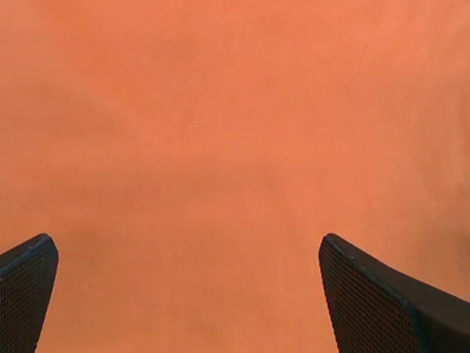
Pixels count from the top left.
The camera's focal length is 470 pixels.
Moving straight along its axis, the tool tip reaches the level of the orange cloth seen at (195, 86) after 15.2 centimetres.
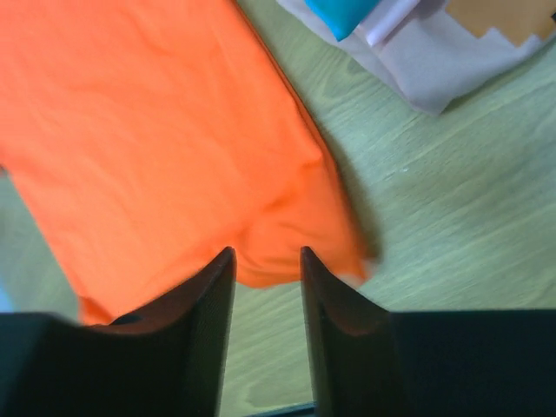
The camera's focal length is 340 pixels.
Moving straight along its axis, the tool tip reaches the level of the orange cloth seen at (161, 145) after 16.5 centimetres.
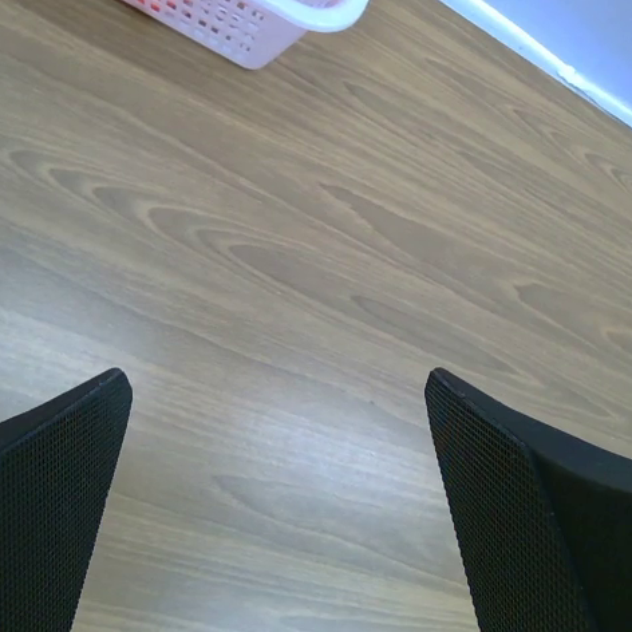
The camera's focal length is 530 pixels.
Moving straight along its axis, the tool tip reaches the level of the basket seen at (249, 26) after 26.5 centimetres.
